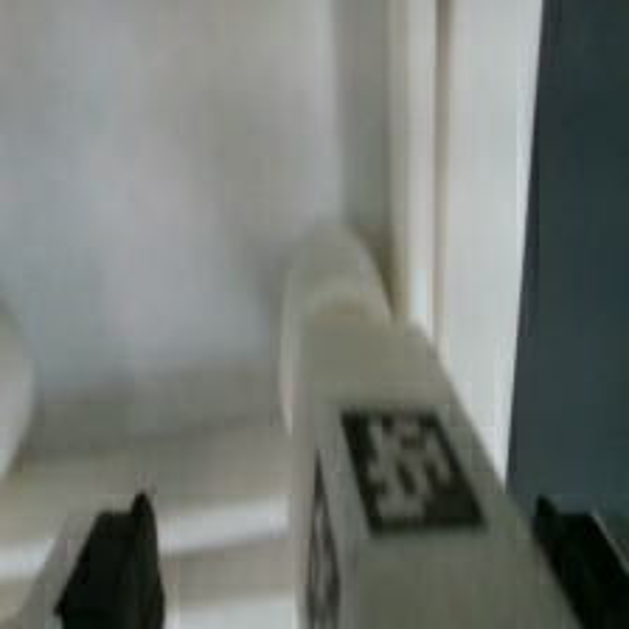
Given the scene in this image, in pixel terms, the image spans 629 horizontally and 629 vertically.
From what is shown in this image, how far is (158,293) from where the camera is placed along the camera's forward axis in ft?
0.471

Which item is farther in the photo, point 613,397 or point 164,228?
point 613,397

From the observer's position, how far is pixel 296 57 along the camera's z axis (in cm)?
12.9

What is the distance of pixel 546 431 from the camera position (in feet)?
0.538

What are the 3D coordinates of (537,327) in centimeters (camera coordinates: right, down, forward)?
(7.6, 0.3, 15.4)

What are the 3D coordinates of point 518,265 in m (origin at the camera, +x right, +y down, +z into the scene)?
(0.053, -0.007, 0.119)

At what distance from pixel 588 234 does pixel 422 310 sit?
6.8 centimetres

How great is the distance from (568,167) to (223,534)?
0.414 ft

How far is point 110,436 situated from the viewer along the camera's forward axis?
0.506 ft

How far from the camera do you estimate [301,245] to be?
0.142 metres

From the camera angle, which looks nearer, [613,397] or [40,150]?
[40,150]

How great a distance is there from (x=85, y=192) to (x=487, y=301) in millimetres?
119

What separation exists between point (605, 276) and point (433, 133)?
82 millimetres

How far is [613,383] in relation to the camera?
6.32 inches

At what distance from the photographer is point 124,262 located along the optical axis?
14.1 cm

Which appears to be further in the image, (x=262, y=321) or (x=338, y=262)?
(x=262, y=321)

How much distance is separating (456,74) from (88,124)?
104 millimetres

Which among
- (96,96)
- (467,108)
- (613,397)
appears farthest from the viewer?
(613,397)

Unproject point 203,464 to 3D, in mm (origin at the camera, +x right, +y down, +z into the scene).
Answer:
(-37, 28, 144)

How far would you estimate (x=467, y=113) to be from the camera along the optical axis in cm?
10.9

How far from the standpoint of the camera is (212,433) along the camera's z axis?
0.152 m

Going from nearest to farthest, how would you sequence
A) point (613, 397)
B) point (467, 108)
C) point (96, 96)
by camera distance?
point (467, 108), point (96, 96), point (613, 397)

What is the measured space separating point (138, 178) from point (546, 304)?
13.5cm
